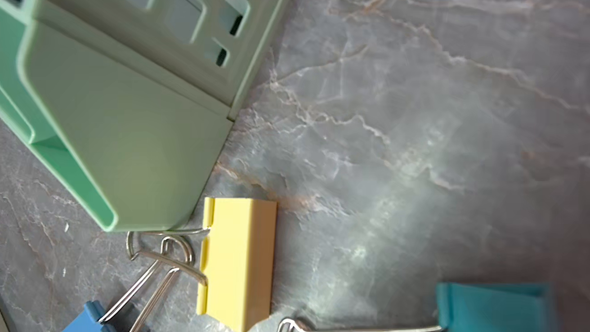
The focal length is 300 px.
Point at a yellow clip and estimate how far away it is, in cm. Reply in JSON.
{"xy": [238, 248], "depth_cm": 13.3}
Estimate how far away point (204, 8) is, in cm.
13.3
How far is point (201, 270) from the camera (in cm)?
14.4
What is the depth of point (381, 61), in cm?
13.0
